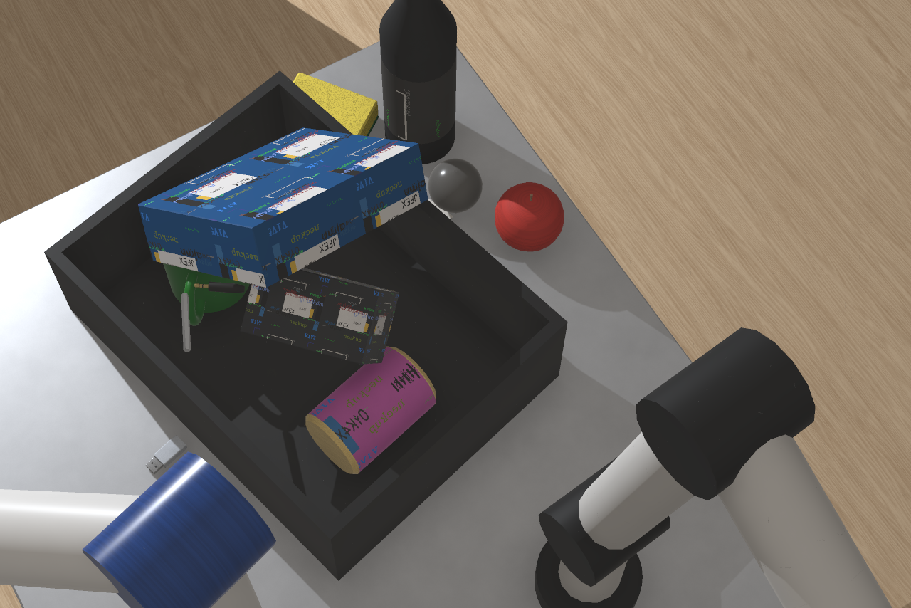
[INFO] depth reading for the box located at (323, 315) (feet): 5
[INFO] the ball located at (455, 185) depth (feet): 5
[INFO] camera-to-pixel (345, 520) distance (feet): 4
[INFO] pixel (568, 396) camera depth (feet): 5
